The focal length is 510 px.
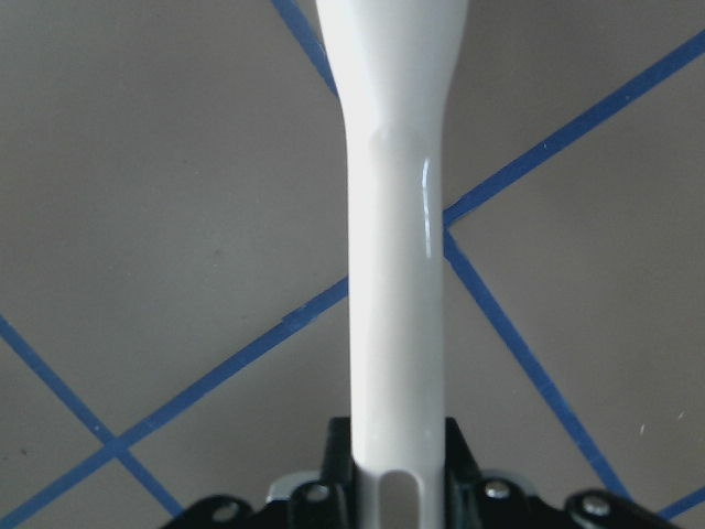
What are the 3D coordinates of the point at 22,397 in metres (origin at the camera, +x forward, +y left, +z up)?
(0.309, 0.206, -0.083)

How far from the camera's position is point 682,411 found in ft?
1.02

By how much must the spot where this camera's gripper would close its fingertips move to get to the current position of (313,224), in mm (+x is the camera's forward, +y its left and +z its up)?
(122, 36, 80)

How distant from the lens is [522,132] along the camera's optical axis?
0.884ft

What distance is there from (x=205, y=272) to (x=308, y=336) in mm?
70

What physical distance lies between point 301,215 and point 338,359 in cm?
8.9

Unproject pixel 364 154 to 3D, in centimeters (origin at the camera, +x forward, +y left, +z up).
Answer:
(13.0, -0.1, 2.7)

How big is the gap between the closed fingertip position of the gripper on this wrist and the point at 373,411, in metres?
0.04

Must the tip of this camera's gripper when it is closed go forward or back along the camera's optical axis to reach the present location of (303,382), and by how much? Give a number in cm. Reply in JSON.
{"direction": "forward", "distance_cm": 14.8}

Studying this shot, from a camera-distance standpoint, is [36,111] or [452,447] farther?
[36,111]

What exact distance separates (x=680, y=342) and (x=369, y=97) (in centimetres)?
26.8

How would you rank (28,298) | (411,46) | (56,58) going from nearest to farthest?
(411,46), (56,58), (28,298)

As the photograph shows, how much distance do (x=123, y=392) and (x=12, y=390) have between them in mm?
68

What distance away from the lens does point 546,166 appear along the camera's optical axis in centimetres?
27.4

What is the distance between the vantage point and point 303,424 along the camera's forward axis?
1.033 feet

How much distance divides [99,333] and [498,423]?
0.805 ft

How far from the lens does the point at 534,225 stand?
28.2 centimetres

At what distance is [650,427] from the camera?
1.027 feet

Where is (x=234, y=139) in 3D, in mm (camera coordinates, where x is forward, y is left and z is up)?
(269, 66, 64)

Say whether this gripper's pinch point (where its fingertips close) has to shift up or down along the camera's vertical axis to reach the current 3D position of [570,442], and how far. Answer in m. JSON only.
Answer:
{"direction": "down", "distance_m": 0.053}

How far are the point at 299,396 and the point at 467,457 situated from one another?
19.2 centimetres

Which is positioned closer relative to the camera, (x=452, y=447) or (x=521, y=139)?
(x=452, y=447)

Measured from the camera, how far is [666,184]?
27.6cm

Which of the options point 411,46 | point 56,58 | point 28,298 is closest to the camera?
point 411,46

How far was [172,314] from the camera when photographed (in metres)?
0.29

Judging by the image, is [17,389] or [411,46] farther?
[17,389]

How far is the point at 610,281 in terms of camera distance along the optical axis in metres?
0.29
